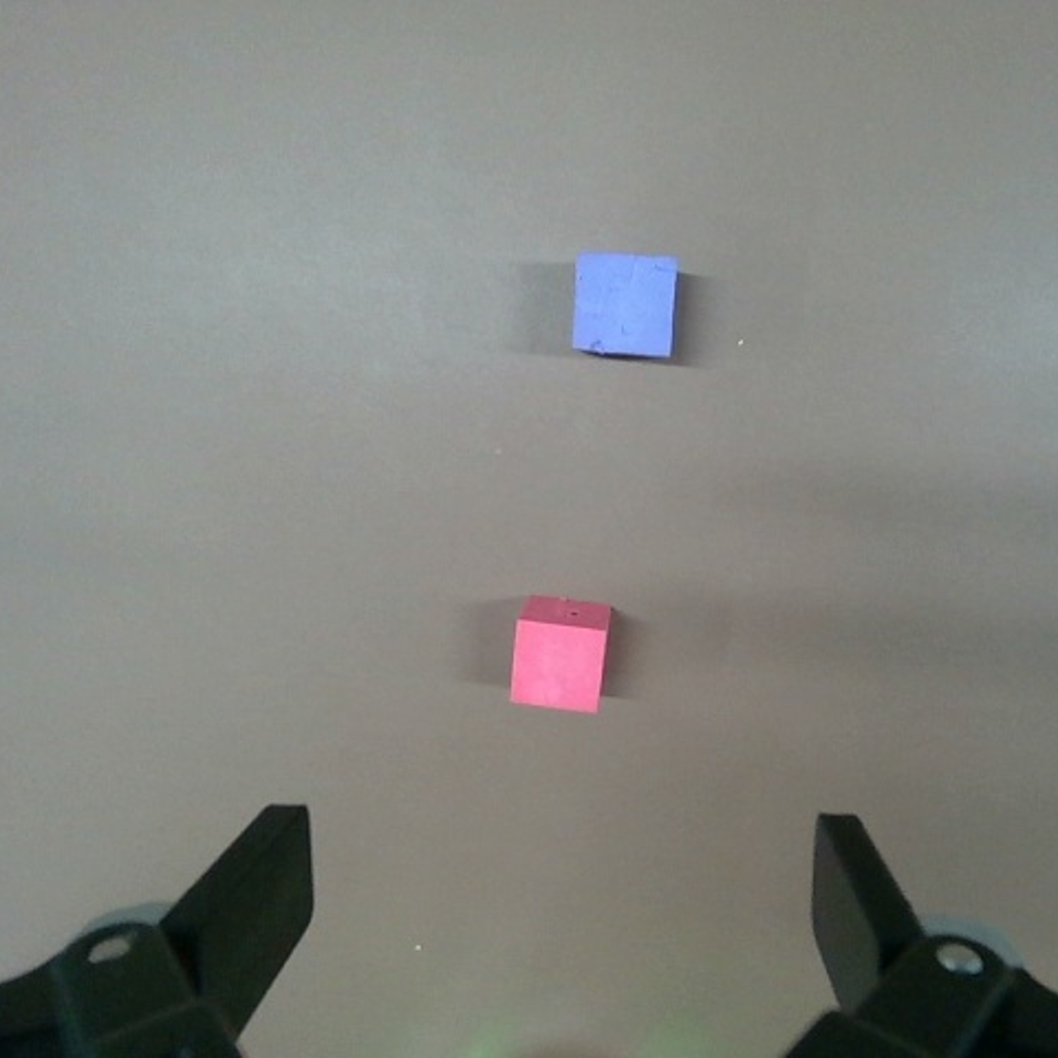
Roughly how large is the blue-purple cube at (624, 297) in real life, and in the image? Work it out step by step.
True span: about 5.9 cm
Opposite edges: (621, 353), (628, 254)
Span in the image = sqrt((628 - 621)^2 + (353 - 254)^2) = 99 px
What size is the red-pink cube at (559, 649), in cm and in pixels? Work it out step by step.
True span: about 7.4 cm
Opposite edges: (552, 706), (566, 601)
Span in the image = sqrt((566 - 552)^2 + (706 - 601)^2) = 106 px
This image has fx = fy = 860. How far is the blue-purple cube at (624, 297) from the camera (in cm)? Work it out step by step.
Depth = focal length * true span / span in the image = 860 * 5.9 / 99 = 51.3 cm
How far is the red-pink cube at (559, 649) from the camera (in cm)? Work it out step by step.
Depth = focal length * true span / span in the image = 860 * 7.4 / 106 = 60.0 cm
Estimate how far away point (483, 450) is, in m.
0.603
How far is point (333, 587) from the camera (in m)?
0.627
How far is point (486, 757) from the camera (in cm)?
65.0
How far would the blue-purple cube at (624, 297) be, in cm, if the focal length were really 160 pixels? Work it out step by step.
Depth = focal length * true span / span in the image = 160 * 5.9 / 99 = 9.5 cm
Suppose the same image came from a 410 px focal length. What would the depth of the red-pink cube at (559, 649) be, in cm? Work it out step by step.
Depth = focal length * true span / span in the image = 410 * 7.4 / 106 = 28.6 cm
